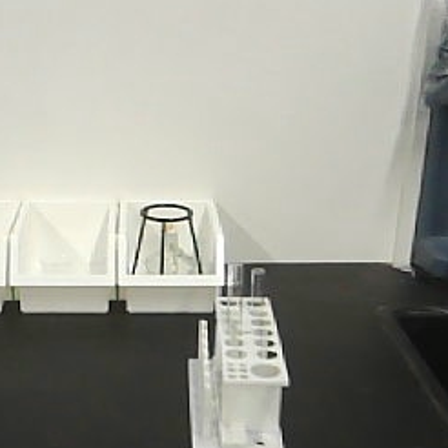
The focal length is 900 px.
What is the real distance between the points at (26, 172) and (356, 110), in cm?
53.8
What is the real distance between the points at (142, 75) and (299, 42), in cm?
24.7
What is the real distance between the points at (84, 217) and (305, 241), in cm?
37.1
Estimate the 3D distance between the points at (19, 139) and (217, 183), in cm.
32.9
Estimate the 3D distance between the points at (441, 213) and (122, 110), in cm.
54.9
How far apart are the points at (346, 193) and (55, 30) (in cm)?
53.6
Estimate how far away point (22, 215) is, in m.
1.454
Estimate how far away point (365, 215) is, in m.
1.484
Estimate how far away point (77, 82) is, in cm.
140.5
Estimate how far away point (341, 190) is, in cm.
148.0
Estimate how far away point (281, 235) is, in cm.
150.1
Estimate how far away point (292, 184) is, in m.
1.468
